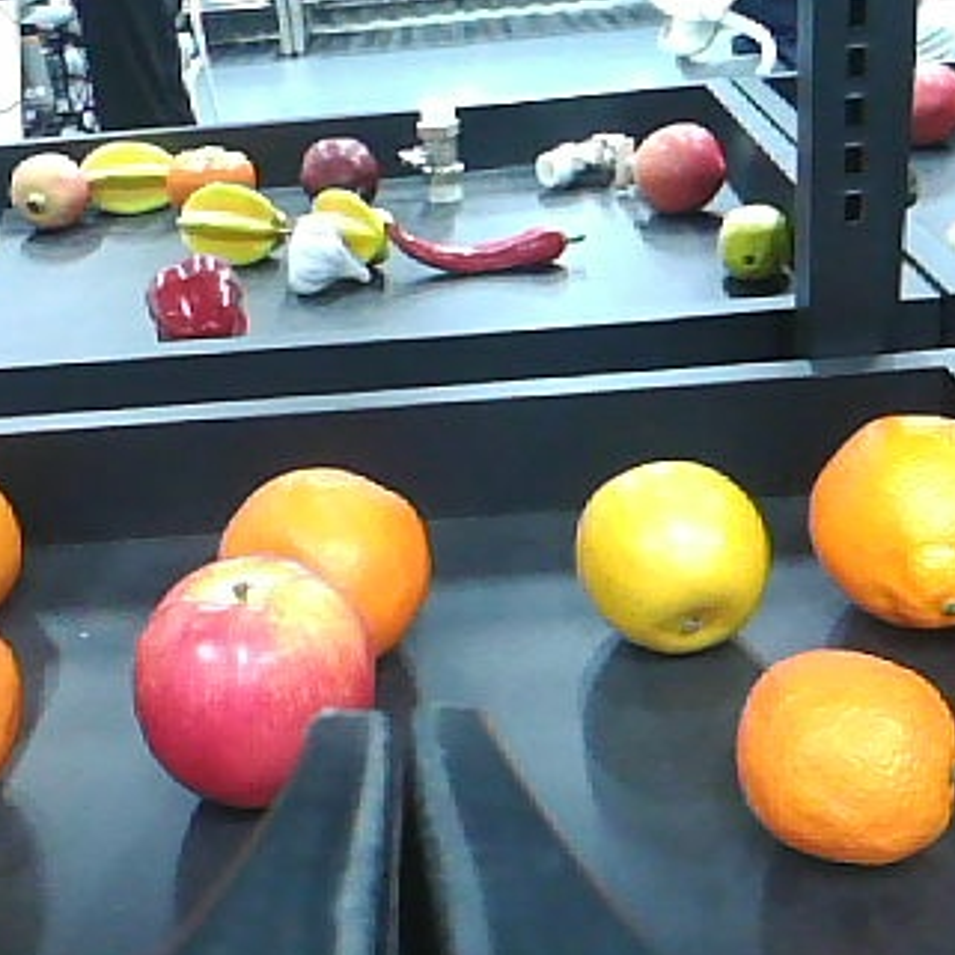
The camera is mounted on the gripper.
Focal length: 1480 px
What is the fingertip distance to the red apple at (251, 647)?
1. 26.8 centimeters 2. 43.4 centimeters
2.
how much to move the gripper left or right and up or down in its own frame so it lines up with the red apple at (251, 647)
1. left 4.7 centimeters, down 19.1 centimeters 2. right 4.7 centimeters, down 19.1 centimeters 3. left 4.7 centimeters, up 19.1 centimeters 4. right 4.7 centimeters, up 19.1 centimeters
1.
